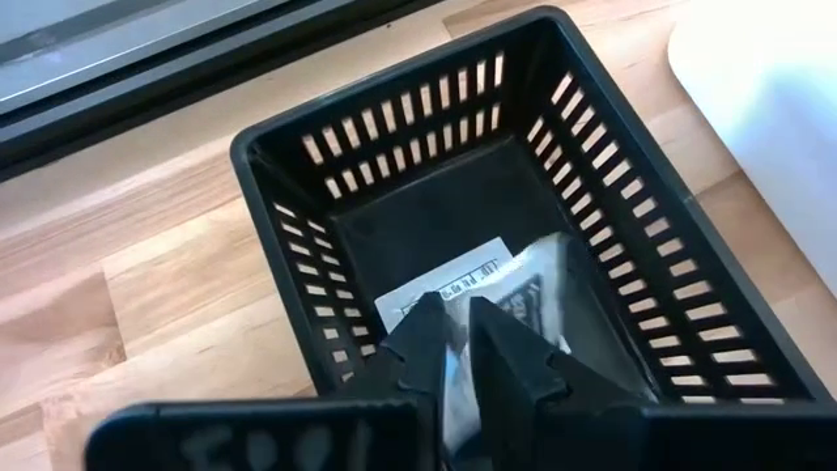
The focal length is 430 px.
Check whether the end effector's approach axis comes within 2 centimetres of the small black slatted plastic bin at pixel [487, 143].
No
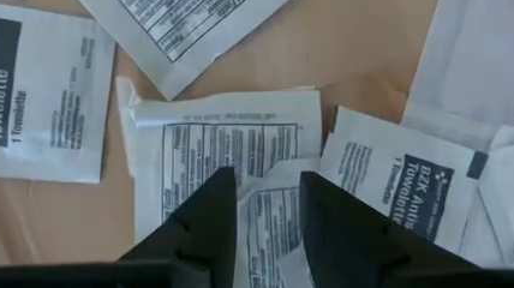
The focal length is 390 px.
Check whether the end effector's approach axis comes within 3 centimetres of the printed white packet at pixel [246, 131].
Yes
